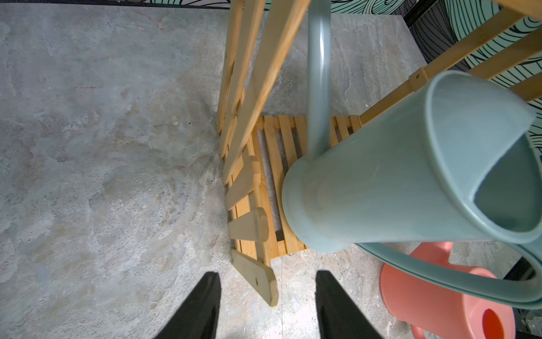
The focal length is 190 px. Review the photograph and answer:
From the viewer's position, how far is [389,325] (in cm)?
31.2

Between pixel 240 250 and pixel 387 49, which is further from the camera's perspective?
pixel 387 49

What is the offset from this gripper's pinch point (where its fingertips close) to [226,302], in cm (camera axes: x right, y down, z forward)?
(-5.5, 11.1, 15.5)

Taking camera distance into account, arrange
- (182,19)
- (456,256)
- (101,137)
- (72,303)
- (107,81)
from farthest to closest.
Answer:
(456,256), (182,19), (107,81), (101,137), (72,303)

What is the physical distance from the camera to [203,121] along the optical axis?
30.3 centimetres

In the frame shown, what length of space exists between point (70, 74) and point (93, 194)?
6.53 inches

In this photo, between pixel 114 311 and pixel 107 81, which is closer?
pixel 114 311

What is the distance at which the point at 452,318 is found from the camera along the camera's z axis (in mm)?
229

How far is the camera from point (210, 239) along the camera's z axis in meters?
0.264

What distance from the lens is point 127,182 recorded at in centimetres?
25.1

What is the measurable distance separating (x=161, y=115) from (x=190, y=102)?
0.047m

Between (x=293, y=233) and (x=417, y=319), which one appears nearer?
(x=293, y=233)

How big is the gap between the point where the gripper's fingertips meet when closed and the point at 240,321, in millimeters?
208

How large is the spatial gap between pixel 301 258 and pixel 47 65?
1.445 ft

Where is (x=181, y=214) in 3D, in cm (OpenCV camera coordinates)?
(-11.9, 5.5, 26.0)

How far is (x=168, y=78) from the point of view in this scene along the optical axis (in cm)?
30.4

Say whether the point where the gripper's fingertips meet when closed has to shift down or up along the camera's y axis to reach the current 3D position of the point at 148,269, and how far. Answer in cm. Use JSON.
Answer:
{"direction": "down", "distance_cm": 6.2}

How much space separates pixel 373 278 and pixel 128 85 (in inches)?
19.18

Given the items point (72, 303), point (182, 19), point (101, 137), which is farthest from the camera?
point (182, 19)

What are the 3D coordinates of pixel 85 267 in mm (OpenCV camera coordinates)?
(-209, 102, 217)

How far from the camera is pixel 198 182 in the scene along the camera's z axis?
0.911 ft

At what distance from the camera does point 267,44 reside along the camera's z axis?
0.314ft

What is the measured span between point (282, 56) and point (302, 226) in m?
0.175

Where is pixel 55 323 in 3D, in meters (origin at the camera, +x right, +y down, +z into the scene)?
(-0.224, 0.149, 0.198)

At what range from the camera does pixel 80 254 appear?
0.218m

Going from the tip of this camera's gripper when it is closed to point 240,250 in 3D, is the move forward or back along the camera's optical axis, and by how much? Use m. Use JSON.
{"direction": "forward", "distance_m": 0.146}

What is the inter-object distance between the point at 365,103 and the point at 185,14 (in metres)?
0.404
